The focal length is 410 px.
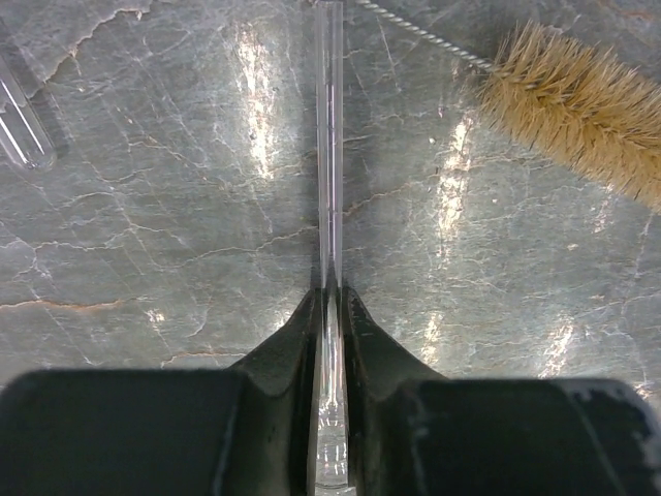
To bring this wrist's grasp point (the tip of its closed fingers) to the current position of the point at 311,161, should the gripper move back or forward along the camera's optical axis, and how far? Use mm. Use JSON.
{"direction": "back", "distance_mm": 25}

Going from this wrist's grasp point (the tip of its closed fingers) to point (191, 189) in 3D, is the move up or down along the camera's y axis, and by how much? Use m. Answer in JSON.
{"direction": "up", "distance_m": 0.038}

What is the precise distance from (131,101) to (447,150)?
0.309 feet

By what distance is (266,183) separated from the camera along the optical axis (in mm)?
129

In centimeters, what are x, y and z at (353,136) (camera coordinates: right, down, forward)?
(0.5, -3.3, 12.0)

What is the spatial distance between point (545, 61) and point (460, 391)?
9.0 centimetres

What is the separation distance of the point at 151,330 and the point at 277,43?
0.120 m

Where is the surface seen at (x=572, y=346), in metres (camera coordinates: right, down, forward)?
(0.094, 0.039, 0.160)

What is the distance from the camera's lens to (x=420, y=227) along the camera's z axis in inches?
5.33

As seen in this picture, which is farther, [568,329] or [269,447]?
[568,329]

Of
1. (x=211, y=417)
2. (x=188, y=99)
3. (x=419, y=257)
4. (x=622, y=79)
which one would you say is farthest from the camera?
(x=419, y=257)

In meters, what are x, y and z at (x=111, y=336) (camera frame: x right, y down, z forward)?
(-0.094, 0.036, 0.167)

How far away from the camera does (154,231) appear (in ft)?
0.460

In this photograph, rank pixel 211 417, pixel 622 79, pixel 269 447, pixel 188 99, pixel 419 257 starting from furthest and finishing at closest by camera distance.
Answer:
pixel 419 257 > pixel 188 99 > pixel 622 79 > pixel 269 447 > pixel 211 417

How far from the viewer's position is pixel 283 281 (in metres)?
0.149

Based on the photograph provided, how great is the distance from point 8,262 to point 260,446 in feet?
0.494

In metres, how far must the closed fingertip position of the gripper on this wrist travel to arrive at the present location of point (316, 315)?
0.026

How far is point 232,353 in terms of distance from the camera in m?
0.170

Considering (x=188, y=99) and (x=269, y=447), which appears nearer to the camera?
(x=269, y=447)

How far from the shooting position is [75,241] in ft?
0.471

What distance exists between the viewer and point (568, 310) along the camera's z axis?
0.495ft

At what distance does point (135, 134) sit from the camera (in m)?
0.122

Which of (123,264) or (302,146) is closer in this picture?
(302,146)

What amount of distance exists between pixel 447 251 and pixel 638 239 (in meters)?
0.063

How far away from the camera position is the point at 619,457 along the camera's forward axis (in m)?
0.030

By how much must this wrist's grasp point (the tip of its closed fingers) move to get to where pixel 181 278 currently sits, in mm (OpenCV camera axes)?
(-56, -8, 1)

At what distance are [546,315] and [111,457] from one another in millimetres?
156
